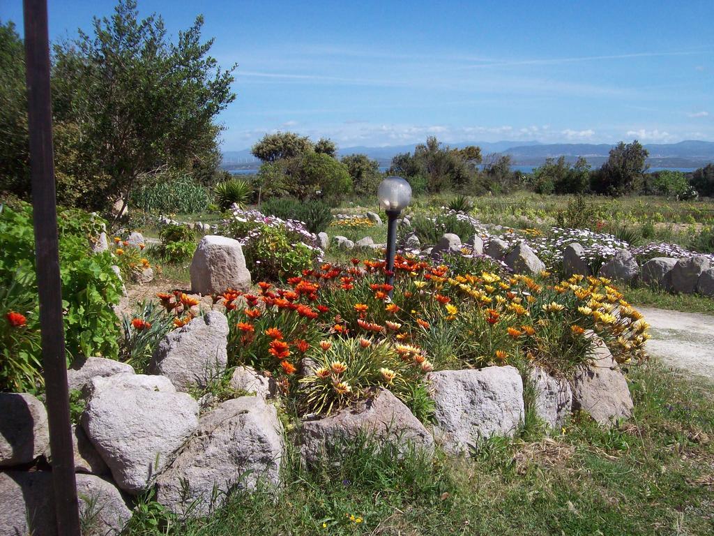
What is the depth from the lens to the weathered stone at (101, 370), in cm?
301.8
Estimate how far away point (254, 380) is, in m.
3.500
